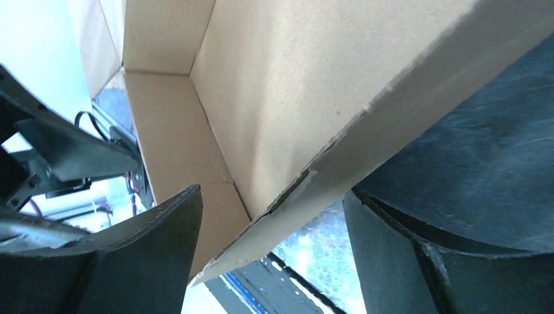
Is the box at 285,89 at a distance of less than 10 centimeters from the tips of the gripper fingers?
Yep.
